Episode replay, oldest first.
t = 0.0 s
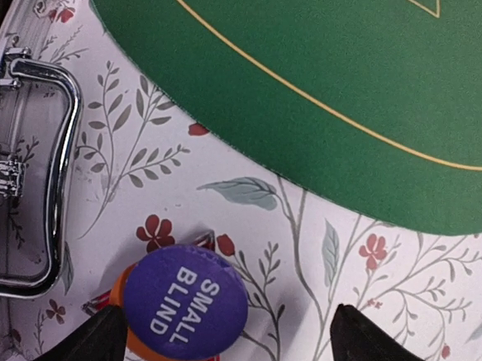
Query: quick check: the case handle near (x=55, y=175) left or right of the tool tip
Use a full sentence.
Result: The side of the gripper that the case handle near (x=55, y=175) is on is the left.
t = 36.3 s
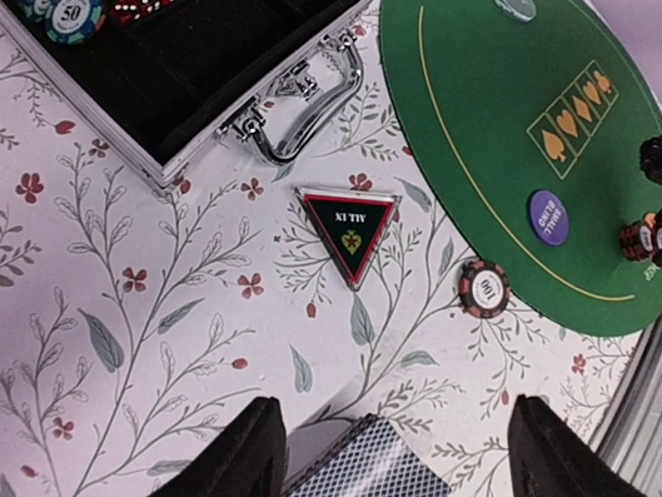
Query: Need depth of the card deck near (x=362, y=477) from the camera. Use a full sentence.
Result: From the lens, the card deck near (x=362, y=477) is about 18.2 cm away.
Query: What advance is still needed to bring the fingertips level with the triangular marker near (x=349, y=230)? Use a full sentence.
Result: For the fingertips to be even with the triangular marker near (x=349, y=230), the arm must advance 15.5 cm.
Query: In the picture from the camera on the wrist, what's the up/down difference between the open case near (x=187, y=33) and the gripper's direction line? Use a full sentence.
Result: In the end effector frame, the vertical misalignment between the approach axis and the open case near (x=187, y=33) is 8.3 cm up.
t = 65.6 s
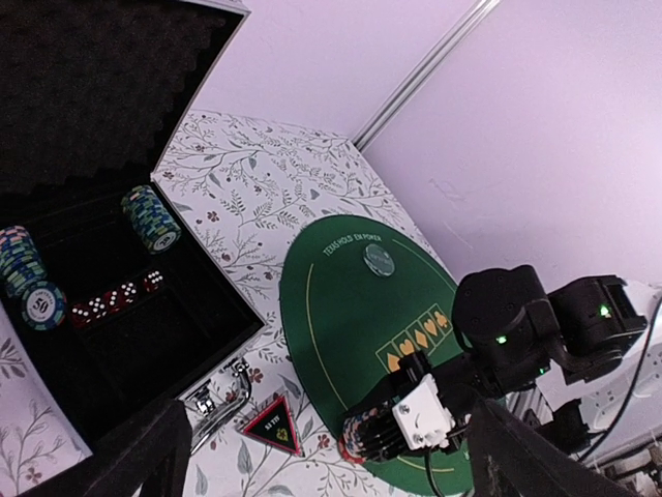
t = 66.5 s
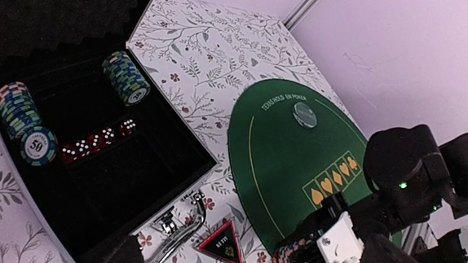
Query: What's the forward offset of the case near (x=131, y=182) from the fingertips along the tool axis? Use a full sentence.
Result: In the gripper's forward direction, the gap from the tips to the case near (x=131, y=182) measures 14.7 cm.
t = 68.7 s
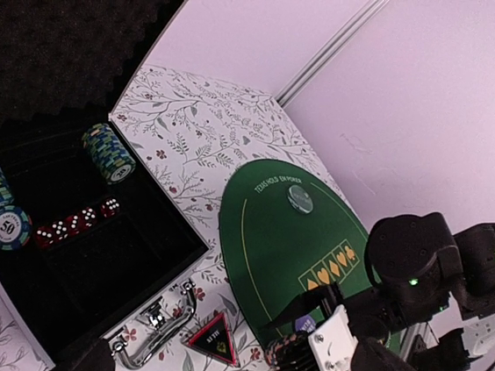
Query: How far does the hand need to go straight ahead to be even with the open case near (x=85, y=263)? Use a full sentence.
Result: The forward offset of the open case near (x=85, y=263) from the gripper's fingertips along the tool axis is 13.9 cm.
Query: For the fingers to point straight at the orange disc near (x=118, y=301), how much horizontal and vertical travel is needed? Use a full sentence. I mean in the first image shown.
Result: Lining up the fingers on the orange disc near (x=118, y=301) means moving them 4.2 cm to the left and 0.4 cm up.
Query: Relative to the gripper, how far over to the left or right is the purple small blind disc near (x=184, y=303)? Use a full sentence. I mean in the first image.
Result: The TCP must translate sideways to align with the purple small blind disc near (x=184, y=303), by 1.5 cm to the left.
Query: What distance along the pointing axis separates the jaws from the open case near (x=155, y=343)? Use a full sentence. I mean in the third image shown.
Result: The remaining forward travel before the fingers are even with the open case near (x=155, y=343) is 14.2 cm.
